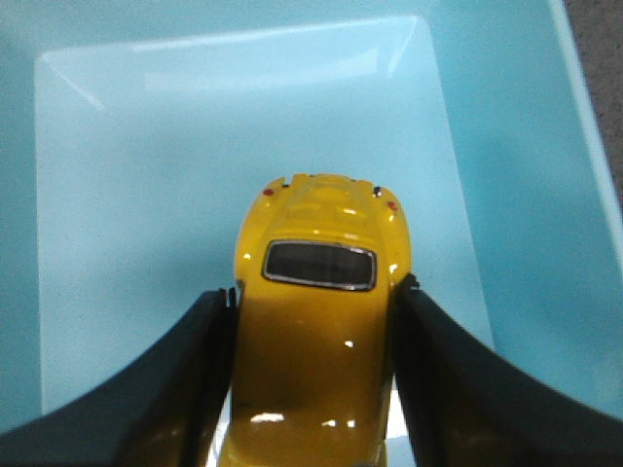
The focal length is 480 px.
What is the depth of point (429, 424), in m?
0.093
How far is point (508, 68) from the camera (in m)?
0.203
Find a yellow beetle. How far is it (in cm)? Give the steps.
Pixel: (323, 252)
Edges: (240, 318), (387, 329)
Apparent size = √((387 − 240)² + (329 − 318)²) = 147 px
Real size ≈ 3.5 cm
Depth = focal length × real size ÷ apparent size = 480 × 3.5 ÷ 147 = 11.4 cm
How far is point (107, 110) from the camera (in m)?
0.261
